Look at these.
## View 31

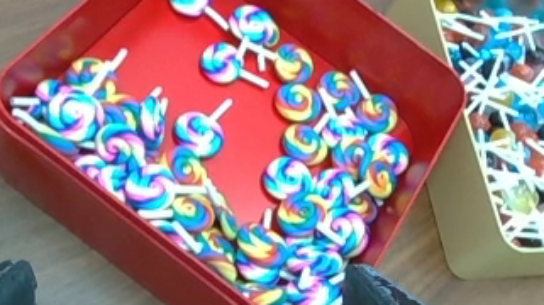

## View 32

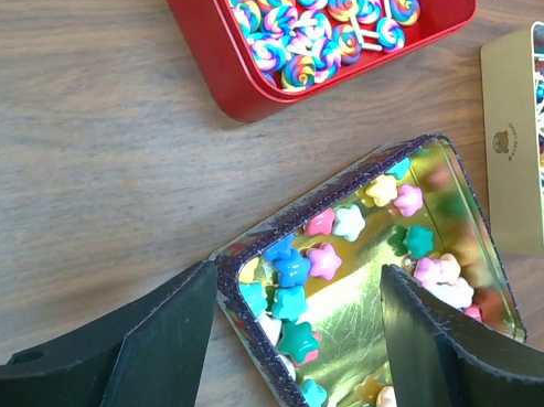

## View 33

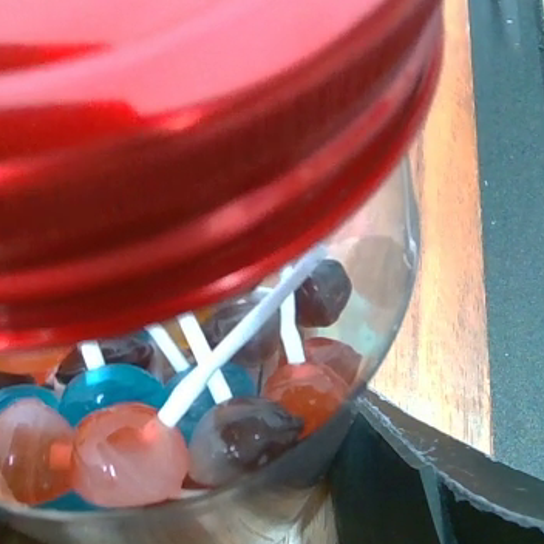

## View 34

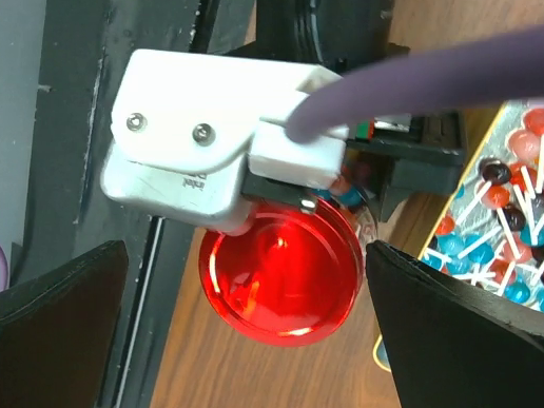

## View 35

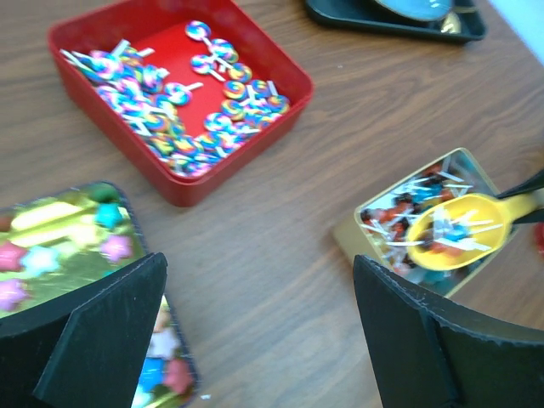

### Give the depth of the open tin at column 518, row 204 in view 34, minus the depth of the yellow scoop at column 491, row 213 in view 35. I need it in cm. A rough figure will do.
-10 cm

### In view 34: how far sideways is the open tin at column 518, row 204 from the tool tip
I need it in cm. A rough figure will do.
15 cm right

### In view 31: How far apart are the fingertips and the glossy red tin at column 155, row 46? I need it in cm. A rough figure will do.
25 cm

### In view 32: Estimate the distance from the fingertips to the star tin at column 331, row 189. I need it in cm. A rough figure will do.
11 cm

